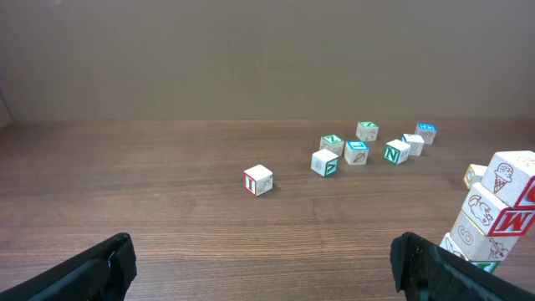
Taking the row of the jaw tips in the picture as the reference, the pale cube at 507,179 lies above it.
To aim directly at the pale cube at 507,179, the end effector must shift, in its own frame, down.
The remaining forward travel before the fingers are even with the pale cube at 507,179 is 99 millimetres.
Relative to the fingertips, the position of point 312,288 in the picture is lower.
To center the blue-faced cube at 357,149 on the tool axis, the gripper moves 147 millimetres to the right and 123 millimetres down.
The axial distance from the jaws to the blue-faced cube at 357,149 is 337 millimetres.
